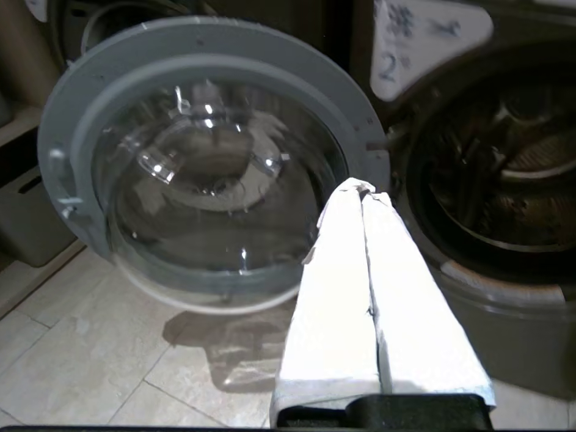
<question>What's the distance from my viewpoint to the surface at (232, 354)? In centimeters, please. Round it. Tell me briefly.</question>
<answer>Depth: 109 centimetres.</answer>
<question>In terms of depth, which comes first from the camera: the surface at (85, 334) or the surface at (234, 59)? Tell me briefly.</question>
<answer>the surface at (234, 59)</answer>
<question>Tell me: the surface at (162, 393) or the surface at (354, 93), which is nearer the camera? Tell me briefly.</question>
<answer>The surface at (354, 93), I think.</answer>
